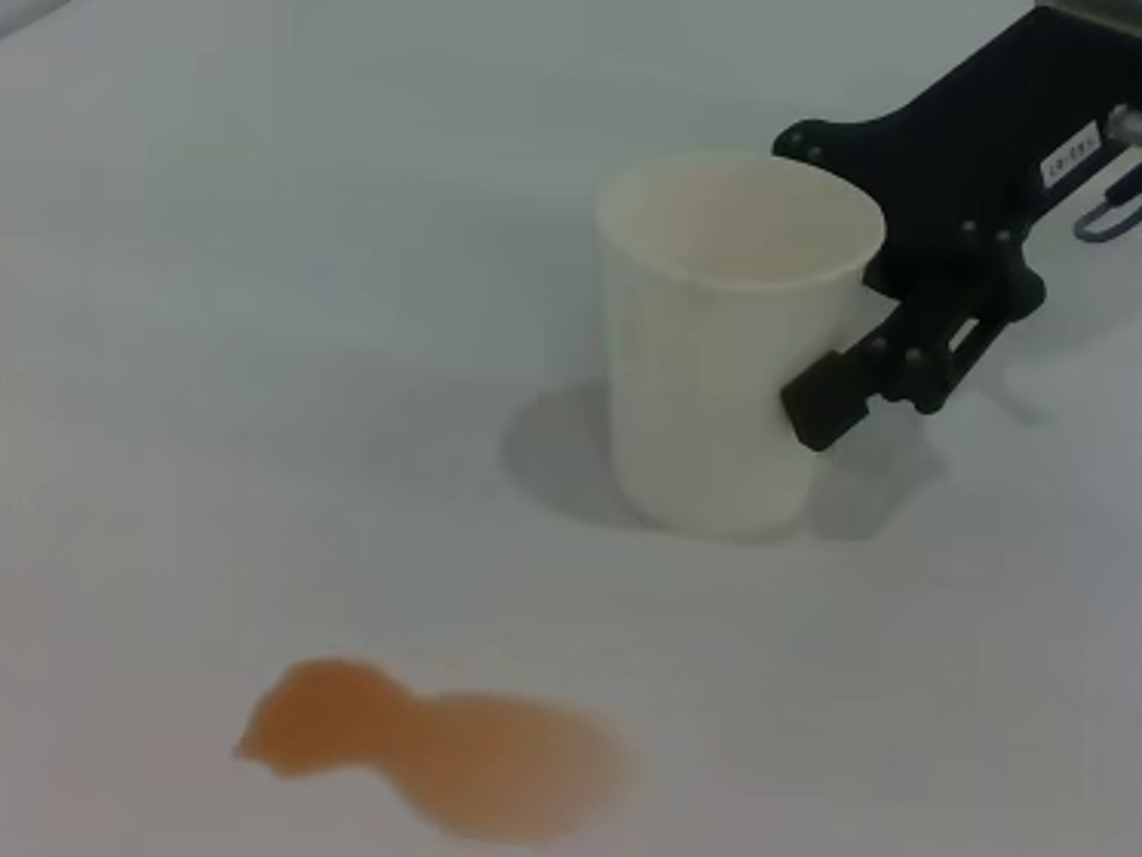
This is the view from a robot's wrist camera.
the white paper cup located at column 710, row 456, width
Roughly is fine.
6cm
